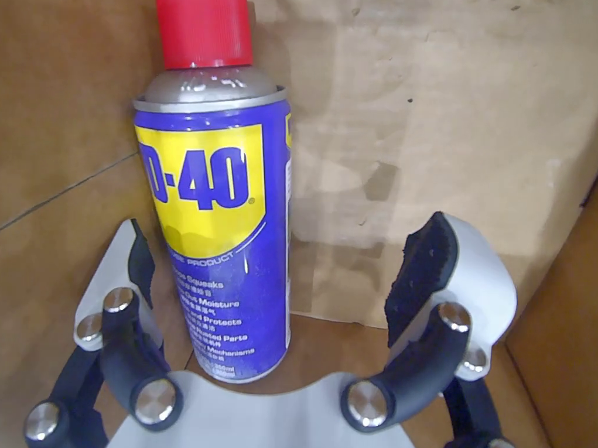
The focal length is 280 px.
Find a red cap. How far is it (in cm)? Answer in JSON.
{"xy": [204, 20], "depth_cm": 8.5}
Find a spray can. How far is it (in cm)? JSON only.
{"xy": [211, 120], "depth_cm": 8.8}
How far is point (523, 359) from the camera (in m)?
0.164
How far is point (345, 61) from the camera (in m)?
0.125
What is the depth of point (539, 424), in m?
0.139
